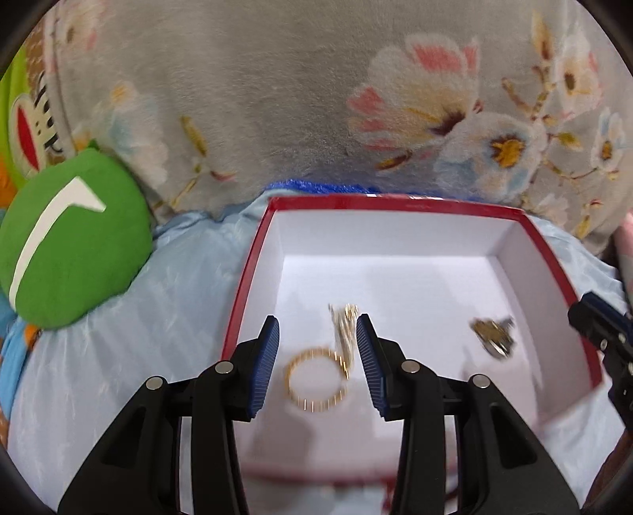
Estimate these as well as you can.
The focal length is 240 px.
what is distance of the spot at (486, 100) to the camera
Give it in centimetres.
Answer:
21.9
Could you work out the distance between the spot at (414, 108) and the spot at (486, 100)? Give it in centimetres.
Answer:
11.3
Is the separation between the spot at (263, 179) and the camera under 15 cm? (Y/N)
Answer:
N
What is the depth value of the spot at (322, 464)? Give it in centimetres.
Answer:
14.8
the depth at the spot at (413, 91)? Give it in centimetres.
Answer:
23.4
